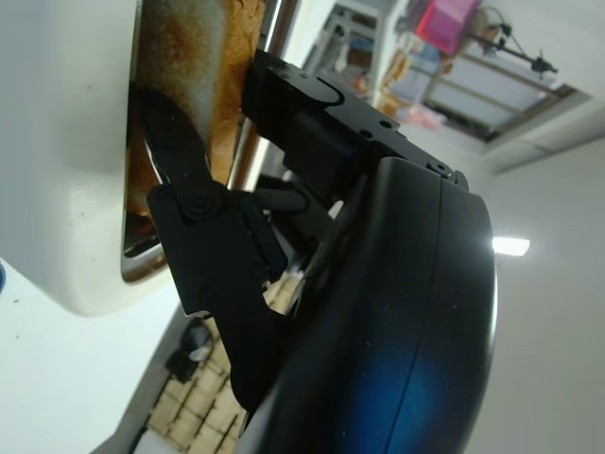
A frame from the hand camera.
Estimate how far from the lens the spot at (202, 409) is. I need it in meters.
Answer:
3.19 meters
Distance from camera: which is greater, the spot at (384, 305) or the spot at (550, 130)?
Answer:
the spot at (550, 130)
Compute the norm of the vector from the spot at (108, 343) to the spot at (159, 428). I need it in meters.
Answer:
3.71 meters
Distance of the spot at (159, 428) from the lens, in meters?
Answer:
3.19 meters
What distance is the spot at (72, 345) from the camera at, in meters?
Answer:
0.35 meters
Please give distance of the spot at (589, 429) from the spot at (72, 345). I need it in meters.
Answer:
2.85 meters
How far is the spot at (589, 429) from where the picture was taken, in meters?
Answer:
1.72 meters
